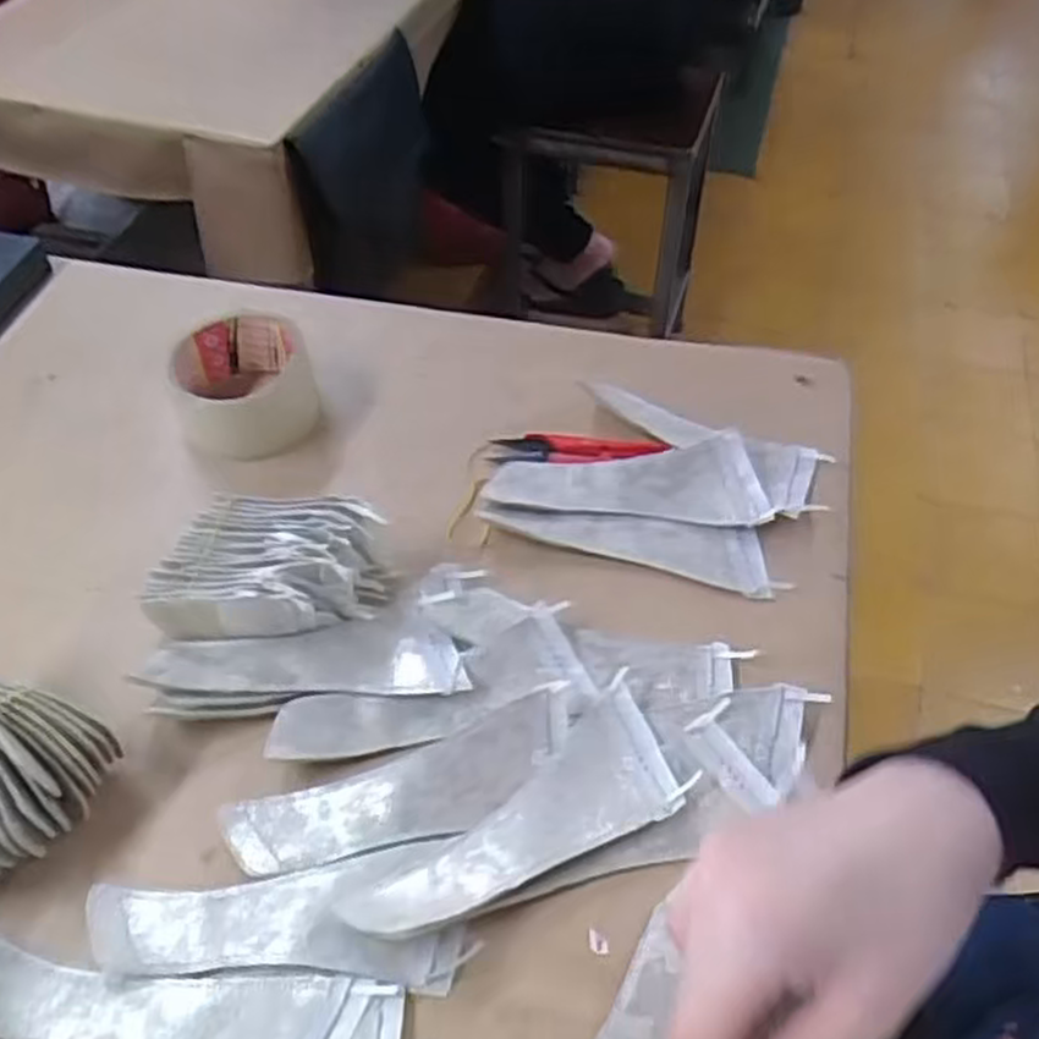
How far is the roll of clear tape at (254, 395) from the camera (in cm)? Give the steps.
Endpoints: (172, 386), (318, 386)
Physical size: about 9.5 cm
Size in the image = 318 - 172 = 146 px
Focal length: about 960 px
Distance = focal length * physical size / size in the image = 960 * 9.5 / 146 = 62.5 cm
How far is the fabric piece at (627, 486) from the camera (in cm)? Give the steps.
Endpoints: (480, 493), (767, 495)
Physical size: about 17.2 cm
Size in the image = sqrt((767 - 480)^2 + (495 - 493)^2) = 287 px
Distance = focal length * physical size / size in the image = 960 * 17.2 / 287 = 57.5 cm
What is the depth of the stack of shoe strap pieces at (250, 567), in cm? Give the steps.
Endpoints: (145, 581), (391, 578)
Physical size: about 13.1 cm
Size in the image = sqrt((391 - 145)^2 + (581 - 578)^2) = 246 px
Distance = focal length * physical size / size in the image = 960 * 13.1 / 246 = 51.1 cm
